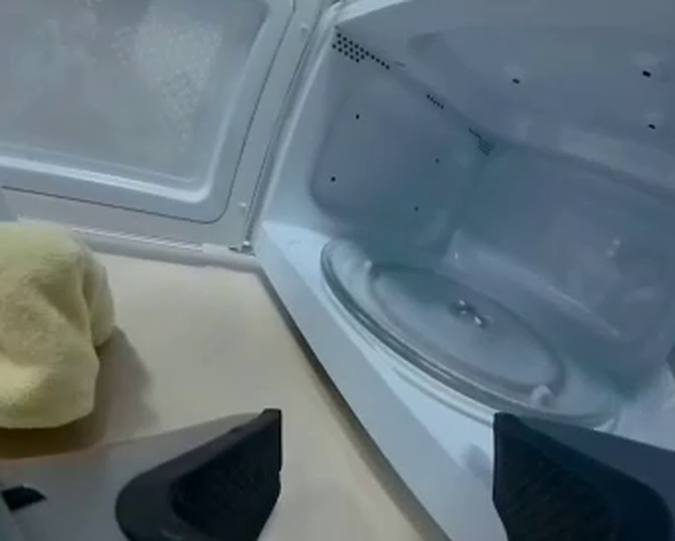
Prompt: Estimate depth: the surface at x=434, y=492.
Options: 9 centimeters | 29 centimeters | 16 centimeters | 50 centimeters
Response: 9 centimeters

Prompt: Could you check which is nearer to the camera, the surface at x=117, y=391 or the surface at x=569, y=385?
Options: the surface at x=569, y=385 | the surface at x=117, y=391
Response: the surface at x=117, y=391

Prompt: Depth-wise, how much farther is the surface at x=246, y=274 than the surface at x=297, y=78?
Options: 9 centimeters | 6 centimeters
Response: 6 centimeters

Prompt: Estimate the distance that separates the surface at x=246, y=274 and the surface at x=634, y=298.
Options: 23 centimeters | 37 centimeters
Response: 37 centimeters

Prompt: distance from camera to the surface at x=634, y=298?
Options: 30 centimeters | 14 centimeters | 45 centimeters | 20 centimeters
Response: 20 centimeters

